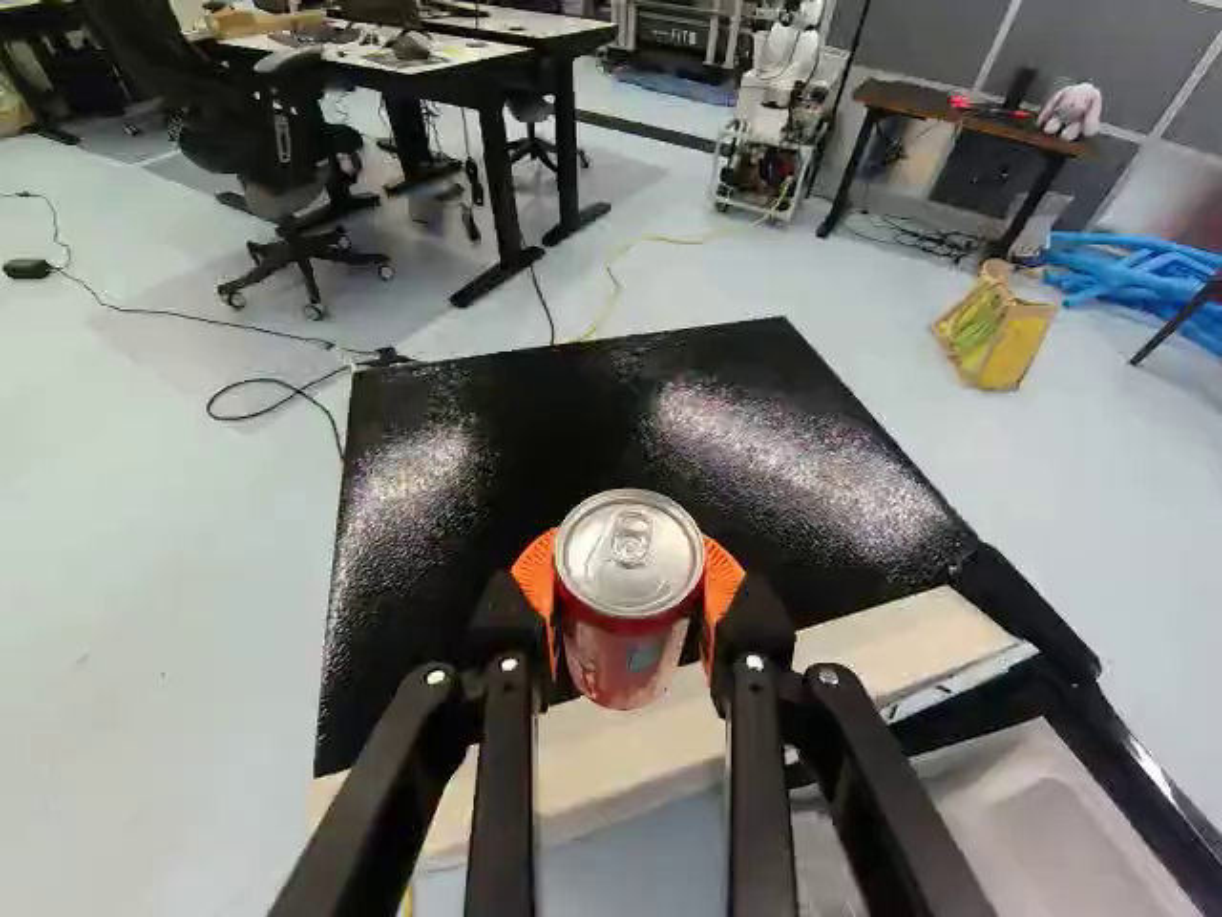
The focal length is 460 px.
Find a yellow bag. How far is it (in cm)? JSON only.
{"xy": [990, 333], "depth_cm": 176.1}
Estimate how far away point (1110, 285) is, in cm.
223.8
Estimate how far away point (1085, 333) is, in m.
2.15
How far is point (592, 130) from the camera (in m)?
3.49
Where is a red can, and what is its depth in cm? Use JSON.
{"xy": [631, 545], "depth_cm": 17.8}
